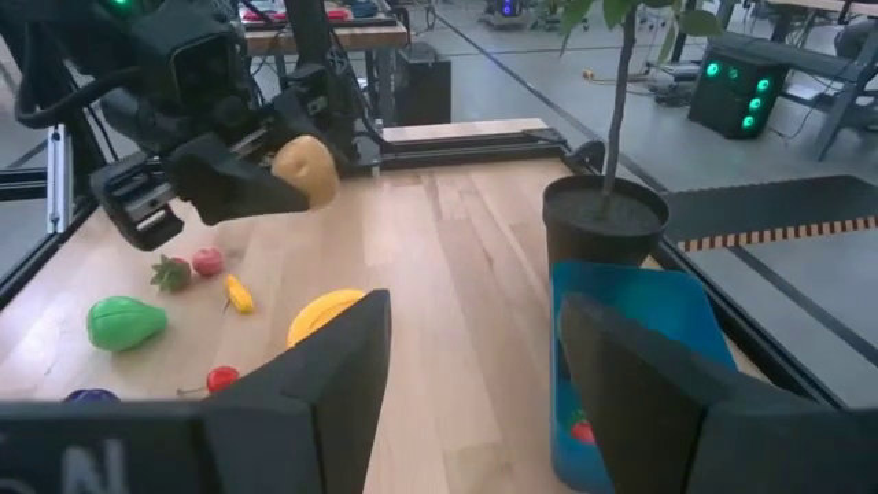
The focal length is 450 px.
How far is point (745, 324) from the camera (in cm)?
41.0
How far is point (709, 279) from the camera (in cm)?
46.5
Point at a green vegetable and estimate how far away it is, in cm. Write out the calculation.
Pixel: (126, 321)
Endpoints: (127, 297), (127, 349)
Apparent size = 349 − 297 = 52 px
True size ≈ 4.7 cm
Distance from the camera = focal length × true size / apparent size = 450 × 4.7 / 52 = 40.7 cm
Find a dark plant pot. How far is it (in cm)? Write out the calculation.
Pixel: (593, 238)
Endpoints: (545, 222), (668, 218)
Apparent size = √((668 − 545)² + (222 − 218)²) = 123 px
True size ≈ 11.7 cm
Distance from the camera = focal length × true size / apparent size = 450 × 11.7 / 123 = 42.8 cm
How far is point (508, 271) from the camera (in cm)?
50.8
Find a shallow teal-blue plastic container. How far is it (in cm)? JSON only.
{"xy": [660, 297], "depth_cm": 41.1}
